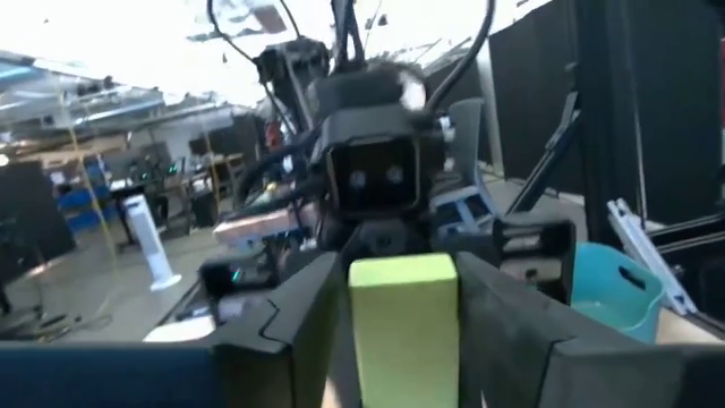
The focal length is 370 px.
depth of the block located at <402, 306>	0.10m
